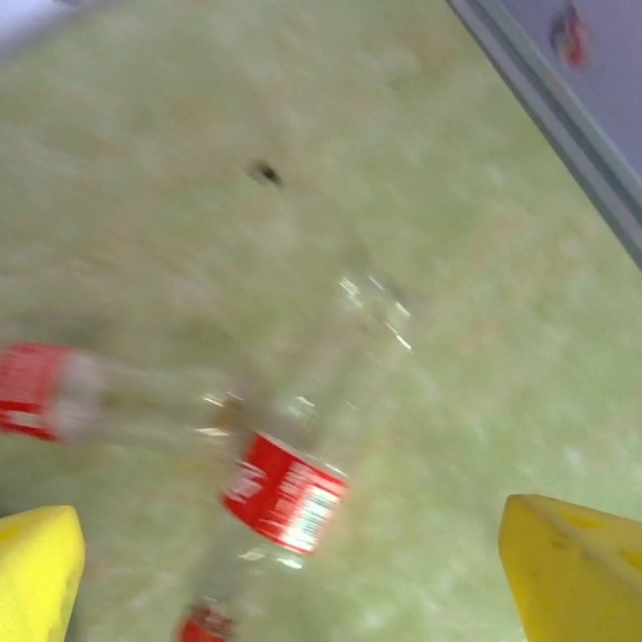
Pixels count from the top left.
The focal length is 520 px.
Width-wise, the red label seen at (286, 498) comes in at 5.8 centimetres.
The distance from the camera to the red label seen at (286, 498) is 28.2 centimetres.
